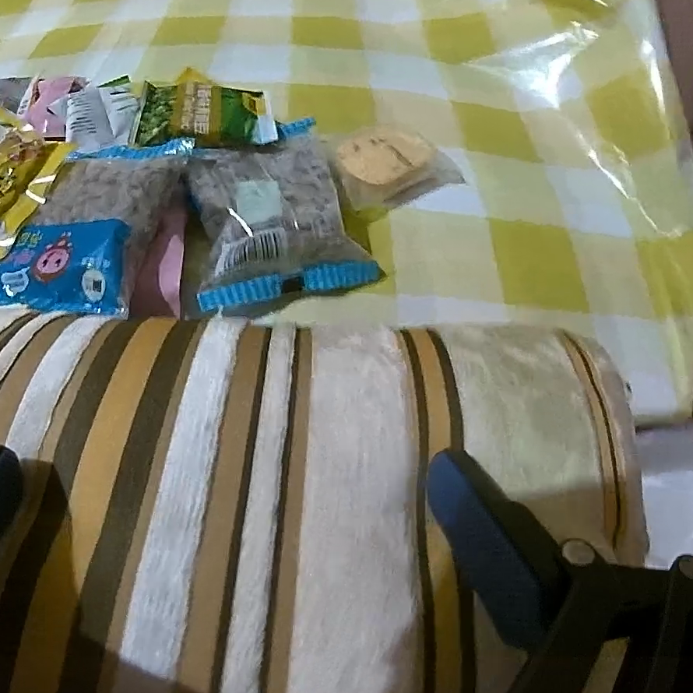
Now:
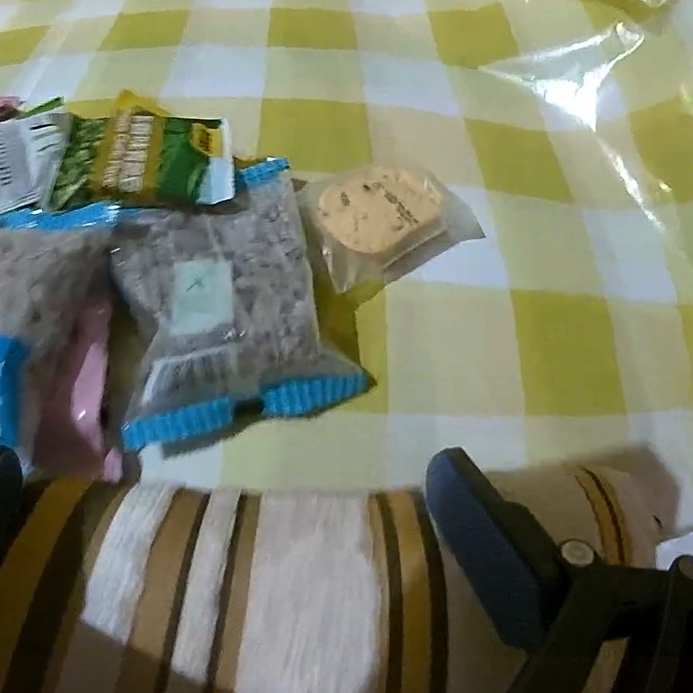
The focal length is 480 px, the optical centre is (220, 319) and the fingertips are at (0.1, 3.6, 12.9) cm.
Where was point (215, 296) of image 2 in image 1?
[269, 201]
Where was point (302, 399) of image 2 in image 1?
[332, 278]
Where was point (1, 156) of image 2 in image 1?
[87, 112]
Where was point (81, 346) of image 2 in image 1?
[164, 238]
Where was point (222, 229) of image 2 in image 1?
[269, 162]
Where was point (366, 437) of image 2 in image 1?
[382, 307]
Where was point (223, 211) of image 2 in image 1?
[269, 150]
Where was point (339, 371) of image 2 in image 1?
[359, 258]
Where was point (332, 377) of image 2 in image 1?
[353, 263]
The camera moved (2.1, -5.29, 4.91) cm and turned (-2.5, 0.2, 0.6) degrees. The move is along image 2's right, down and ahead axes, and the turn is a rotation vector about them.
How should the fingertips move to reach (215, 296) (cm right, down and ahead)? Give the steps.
In image 1: (269, 201)
Lens distortion: small
Without the rotation = (269, 201) rotated by (2.5, -0.2, -0.6) degrees = (267, 178)
Shift in y = 178 - 296 = -118 px
Pixels from centre = 178 - 319 = -141 px
Depth = (focal length * move down - pixels from centre * move ahead) / shift = (480 * (-5.29) - (-141) * 4.91) / (-118) = (-2539.2 - (-692.31)) / (-118) = -1846.89 / (-118) = 15.7 cm
Right of the camera = (x - centre x) * depth / focal length = (215 - 220) * 15.7 / 480 = -0.2 cm
Down from the camera = (y - centre y) * depth / focal length = (296 - 319) * 15.7 / 480 = -0.8 cm
From the fingertips = (right, down, depth) - fingertips = (-0.2, -0.8, 15.7) - (0.1, 3.6, 12.9) = (-0.3, -4.4, 2.8) cm
Between the fingers? no
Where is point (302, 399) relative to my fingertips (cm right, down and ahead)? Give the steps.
In image 1: (332, 278)
Lens distortion: small
Without the rotation = (332, 278) rotated by (2.5, -0.2, -0.6) degrees = (330, 256)
Shift in y = 256 - 399 = -143 px
Pixels from centre = 256 - 319 = -63 px
Depth = (focal length * move down - pixels from centre * move ahead) / shift = (480 * (-5.29) - (-63) * 4.91) / (-143) = (-2539.2 - (-309.33)) / (-143) = -2229.87 / (-143) = 15.6 cm
Right of the camera = (x - centre x) * depth / focal length = (302 - 220) * 15.6 / 480 = 2.7 cm
Down from the camera = (y - centre y) * depth / focal length = (399 - 319) * 15.6 / 480 = 2.6 cm
From the fingertips = (right, down, depth) - fingertips = (2.7, 2.6, 15.6) - (0.1, 3.6, 12.9) = (2.6, -1.0, 2.7) cm
Between the fingers? no
